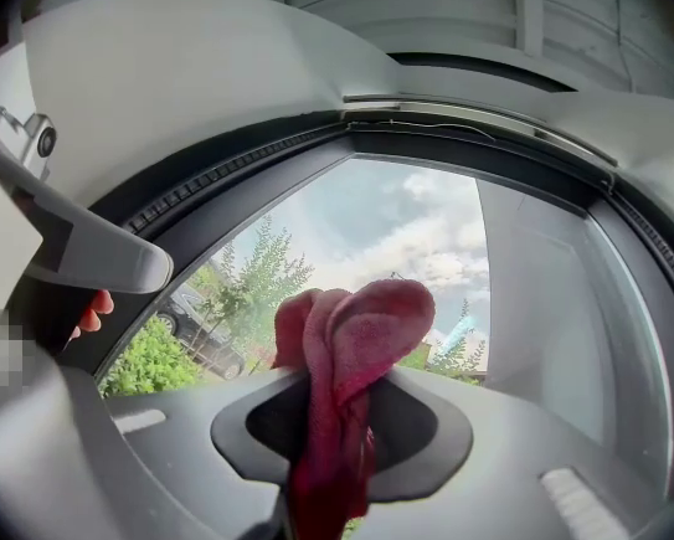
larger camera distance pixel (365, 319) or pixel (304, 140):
Pixel (304, 140).
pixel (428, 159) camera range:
38.0 cm.
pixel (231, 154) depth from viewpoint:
23.6 cm.
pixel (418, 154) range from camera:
38.1 cm.
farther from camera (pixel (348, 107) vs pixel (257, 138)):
Pixel (348, 107).
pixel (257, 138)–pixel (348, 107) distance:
32.5 cm.
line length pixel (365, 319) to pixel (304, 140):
34.7 cm.
